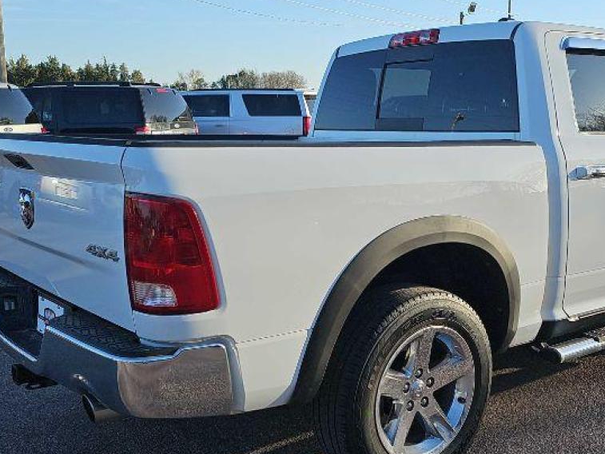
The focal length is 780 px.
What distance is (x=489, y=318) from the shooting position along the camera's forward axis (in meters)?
3.45

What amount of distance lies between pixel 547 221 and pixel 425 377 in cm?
93

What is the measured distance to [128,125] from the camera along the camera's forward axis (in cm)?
1251

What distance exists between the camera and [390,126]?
171 inches

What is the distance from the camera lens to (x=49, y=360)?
2891 millimetres

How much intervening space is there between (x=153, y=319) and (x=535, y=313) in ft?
5.97

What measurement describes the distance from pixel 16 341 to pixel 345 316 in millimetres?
1390

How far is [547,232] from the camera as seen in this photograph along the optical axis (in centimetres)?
340

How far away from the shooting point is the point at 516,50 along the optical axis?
12.0ft

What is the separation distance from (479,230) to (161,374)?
4.58ft

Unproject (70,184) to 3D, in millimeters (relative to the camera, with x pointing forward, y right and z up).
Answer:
(2850, -806, 147)

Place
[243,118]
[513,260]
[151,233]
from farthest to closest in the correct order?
[243,118], [513,260], [151,233]

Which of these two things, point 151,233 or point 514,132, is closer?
point 151,233

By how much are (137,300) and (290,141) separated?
768mm

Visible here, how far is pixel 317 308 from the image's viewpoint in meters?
2.76

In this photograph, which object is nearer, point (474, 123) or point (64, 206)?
point (64, 206)

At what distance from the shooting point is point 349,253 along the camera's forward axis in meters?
2.80

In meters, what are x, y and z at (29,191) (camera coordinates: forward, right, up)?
(3.20, -1.06, 0.14)

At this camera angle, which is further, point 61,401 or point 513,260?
point 61,401

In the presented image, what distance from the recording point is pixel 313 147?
8.91 ft

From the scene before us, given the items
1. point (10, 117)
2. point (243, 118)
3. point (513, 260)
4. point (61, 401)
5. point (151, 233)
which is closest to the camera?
point (151, 233)

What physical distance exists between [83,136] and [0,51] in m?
20.5

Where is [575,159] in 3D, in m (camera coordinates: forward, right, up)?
(3.47, 1.25, 0.31)
